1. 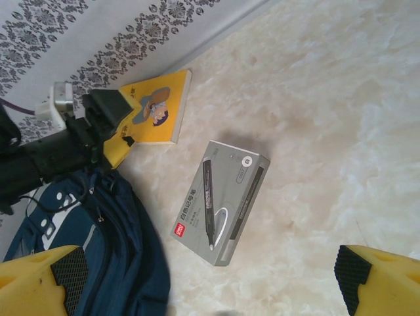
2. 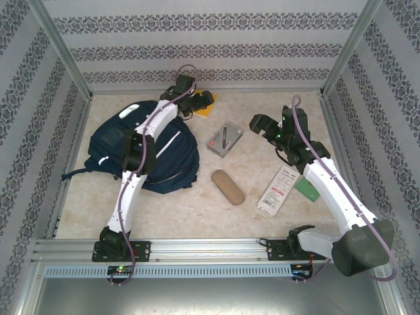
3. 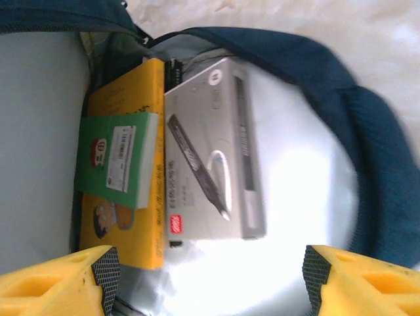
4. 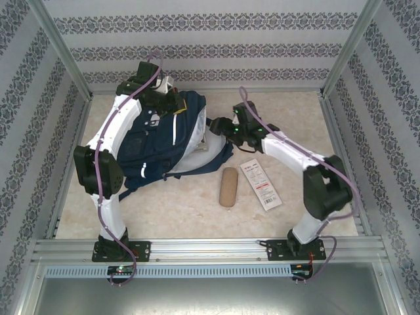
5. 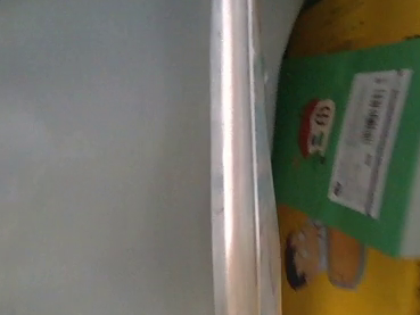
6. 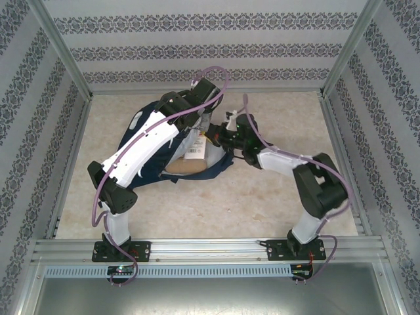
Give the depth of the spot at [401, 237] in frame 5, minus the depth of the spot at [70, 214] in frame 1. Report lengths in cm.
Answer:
-29.5cm
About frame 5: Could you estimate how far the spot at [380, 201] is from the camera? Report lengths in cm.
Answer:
About 18.6cm
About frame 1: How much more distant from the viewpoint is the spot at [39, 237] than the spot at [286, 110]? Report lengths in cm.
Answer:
About 15.3cm
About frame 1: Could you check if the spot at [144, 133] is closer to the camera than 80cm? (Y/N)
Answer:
Y
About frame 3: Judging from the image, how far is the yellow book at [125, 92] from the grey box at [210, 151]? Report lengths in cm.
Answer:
About 14.2cm
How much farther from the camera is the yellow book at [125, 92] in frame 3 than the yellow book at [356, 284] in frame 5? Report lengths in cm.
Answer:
9.1cm
